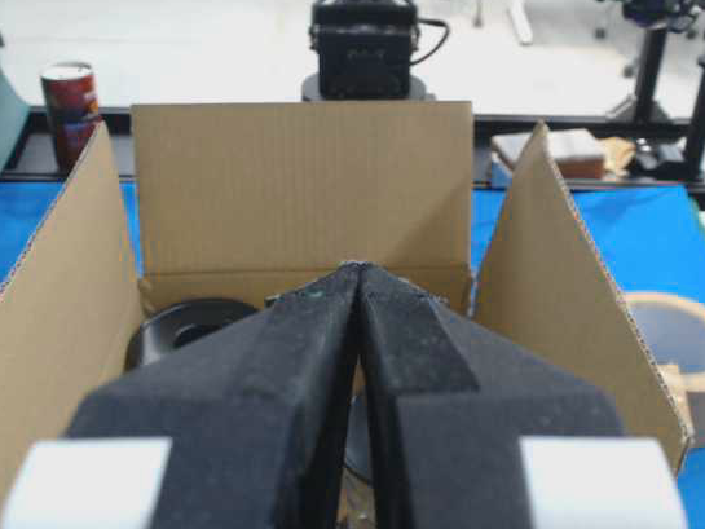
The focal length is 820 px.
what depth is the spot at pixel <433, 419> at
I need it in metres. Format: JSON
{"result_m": 0.074}
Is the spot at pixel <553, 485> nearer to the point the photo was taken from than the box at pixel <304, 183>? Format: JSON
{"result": true}
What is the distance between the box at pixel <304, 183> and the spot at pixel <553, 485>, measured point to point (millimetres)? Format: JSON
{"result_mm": 410}
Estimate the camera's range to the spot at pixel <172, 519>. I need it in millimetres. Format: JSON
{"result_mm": 64}
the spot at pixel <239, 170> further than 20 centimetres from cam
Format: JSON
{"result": true}
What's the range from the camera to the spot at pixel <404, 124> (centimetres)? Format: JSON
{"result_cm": 45.6}
